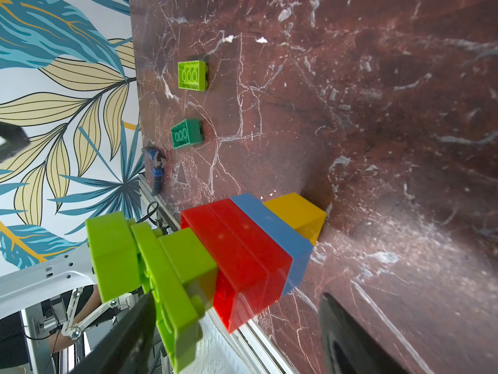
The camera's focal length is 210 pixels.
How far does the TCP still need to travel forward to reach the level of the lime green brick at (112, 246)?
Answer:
1.9cm.
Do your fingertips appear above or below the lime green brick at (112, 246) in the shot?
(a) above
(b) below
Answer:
(b)
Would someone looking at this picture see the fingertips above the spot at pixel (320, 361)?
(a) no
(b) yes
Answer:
(b)
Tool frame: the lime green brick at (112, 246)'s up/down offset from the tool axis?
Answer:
Up by 1.4cm.
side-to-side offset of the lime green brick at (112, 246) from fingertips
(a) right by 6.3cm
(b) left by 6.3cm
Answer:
(b)
